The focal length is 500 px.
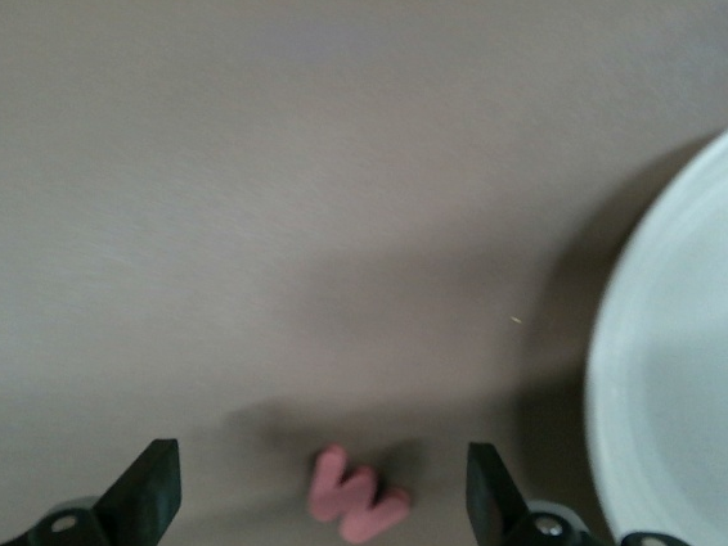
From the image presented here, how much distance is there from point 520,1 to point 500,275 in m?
0.094

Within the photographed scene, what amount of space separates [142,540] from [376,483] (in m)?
0.084

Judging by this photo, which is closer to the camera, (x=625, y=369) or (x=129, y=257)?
(x=625, y=369)

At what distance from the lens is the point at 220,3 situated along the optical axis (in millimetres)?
176

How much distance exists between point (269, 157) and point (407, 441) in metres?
0.113

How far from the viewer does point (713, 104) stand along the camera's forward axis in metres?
0.167

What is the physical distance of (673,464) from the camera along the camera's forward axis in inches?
6.59

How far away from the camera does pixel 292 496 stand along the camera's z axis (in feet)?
0.600

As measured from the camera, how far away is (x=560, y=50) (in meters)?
0.170

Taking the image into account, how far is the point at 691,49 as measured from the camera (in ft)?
0.548

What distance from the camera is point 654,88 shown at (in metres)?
0.168

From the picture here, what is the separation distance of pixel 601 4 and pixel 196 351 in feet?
0.613

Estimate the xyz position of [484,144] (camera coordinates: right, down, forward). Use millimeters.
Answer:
(42, -45, 172)

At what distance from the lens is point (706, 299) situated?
0.164 m

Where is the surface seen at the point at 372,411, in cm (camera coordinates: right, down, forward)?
(0.3, 5.0, 17.9)

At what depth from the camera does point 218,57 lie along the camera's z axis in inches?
6.95

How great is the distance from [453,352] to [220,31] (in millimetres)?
141

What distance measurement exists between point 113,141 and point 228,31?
58 mm

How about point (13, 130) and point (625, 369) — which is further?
point (13, 130)

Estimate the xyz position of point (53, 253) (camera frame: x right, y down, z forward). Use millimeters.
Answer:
(-116, -7, 183)
